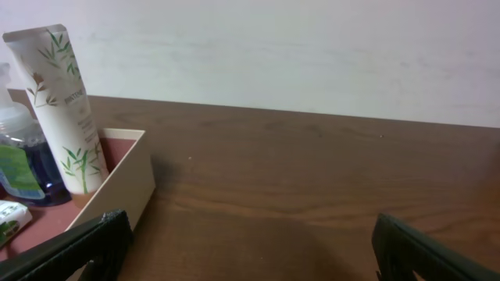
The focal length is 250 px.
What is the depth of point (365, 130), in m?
0.546
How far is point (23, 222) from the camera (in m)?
0.284
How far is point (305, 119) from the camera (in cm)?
58.4
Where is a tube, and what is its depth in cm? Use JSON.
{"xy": [67, 109], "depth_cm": 26.0}
